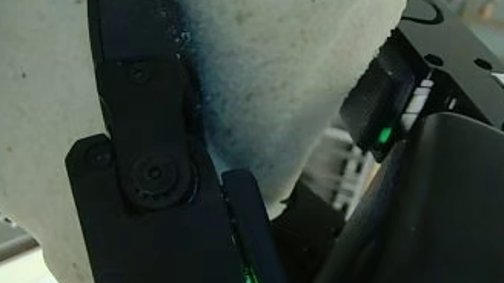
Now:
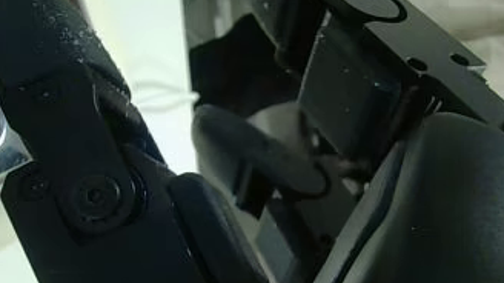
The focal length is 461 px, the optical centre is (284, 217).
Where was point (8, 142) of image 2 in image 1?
out of view
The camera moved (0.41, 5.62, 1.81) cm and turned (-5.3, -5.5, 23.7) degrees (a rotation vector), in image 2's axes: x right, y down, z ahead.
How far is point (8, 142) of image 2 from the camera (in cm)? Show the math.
In image 1: out of view, so can't triangulate
Depth by eye ≈ 14.6 cm
